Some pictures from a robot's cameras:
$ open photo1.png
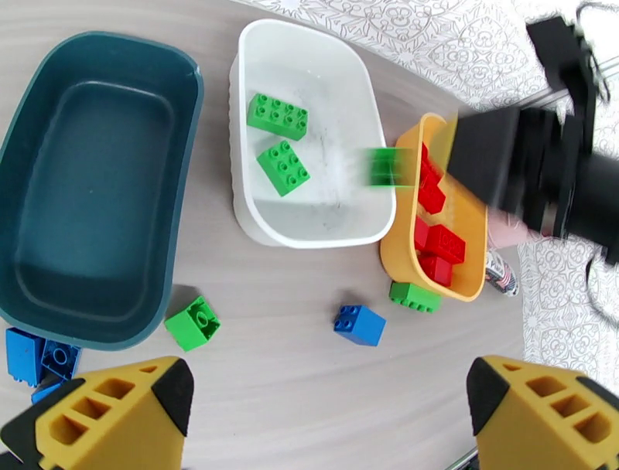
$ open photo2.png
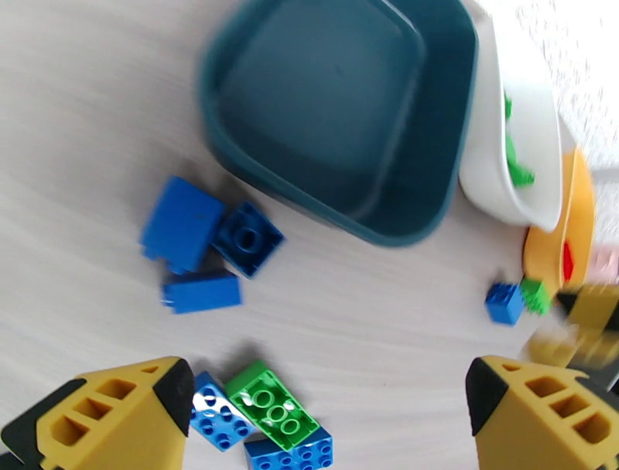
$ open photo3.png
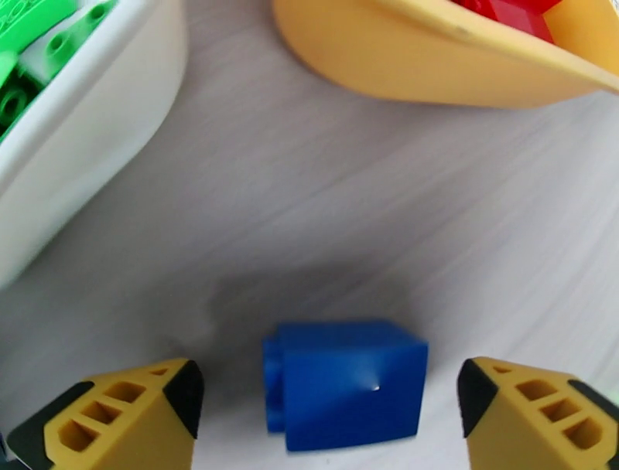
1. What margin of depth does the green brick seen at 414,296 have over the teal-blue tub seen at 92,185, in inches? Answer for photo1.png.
Approx. 5.5 inches
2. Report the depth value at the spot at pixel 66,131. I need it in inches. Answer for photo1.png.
Approx. 8.5 inches
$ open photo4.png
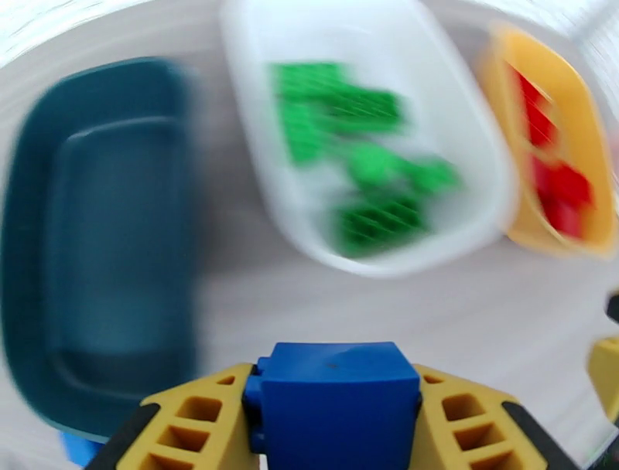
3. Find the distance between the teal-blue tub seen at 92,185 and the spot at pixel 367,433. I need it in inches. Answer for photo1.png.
Approx. 15.6 inches
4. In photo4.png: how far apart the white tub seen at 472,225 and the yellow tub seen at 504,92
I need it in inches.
Approx. 6.0 inches
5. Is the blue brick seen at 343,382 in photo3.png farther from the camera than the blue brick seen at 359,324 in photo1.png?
No
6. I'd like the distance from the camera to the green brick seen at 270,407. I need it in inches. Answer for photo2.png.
Approx. 7.1 inches
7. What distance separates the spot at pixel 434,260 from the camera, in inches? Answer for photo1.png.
Approx. 15.6 inches
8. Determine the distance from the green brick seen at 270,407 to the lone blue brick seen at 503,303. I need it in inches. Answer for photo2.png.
Approx. 10.3 inches
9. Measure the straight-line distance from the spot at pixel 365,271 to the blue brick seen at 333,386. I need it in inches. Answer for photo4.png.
Approx. 4.1 inches
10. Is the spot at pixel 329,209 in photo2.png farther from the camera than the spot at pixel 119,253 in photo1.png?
No
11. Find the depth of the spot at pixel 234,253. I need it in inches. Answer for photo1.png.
Approx. 11.7 inches
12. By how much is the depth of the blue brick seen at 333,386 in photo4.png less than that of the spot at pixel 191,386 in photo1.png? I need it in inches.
1.2 inches
